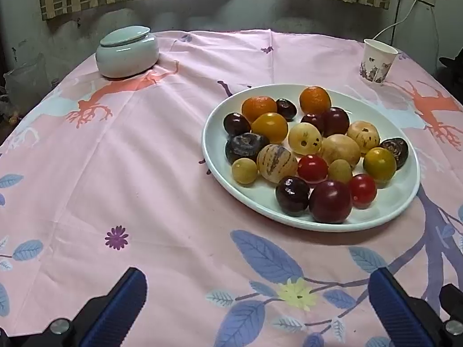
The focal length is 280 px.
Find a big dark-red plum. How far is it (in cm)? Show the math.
Location: (330, 201)
Edges: (309, 199), (351, 204)
Apparent size = sqrt((351 - 309)**2 + (204 - 199)**2) = 42 px
True size ~ 3.8 cm
Depth = focal length * true size / apparent size = 280 * 3.8 / 42 = 25.3 cm
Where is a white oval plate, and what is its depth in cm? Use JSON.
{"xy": [404, 207], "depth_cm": 23.6}
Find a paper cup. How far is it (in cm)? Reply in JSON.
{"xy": [378, 55], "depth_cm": 43.9}
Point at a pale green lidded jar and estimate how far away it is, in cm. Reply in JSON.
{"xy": [128, 50], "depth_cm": 44.0}
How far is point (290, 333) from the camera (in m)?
0.186
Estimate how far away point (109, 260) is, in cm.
22.0
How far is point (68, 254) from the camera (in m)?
0.216
